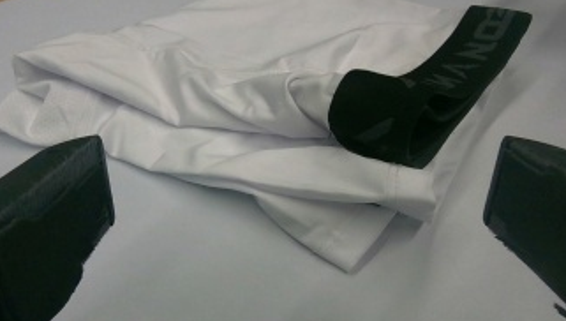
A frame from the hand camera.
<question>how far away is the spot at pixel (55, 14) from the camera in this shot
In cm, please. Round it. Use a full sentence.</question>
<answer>From the lens, the spot at pixel (55, 14) is about 30 cm away.</answer>
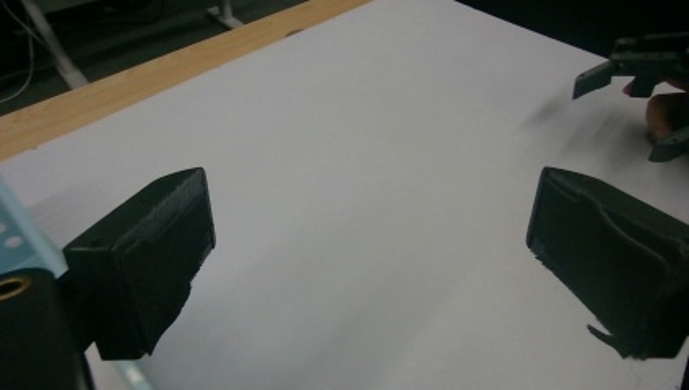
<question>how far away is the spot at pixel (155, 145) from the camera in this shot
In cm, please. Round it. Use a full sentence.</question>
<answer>From the lens, the spot at pixel (155, 145) is about 33 cm away.</answer>
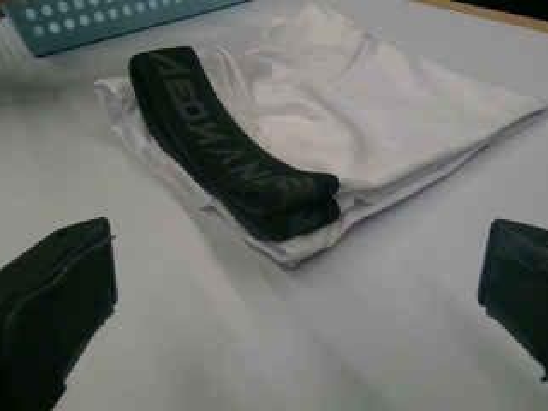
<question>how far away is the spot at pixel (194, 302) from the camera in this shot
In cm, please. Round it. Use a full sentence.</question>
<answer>From the lens, the spot at pixel (194, 302) is about 15 cm away.</answer>
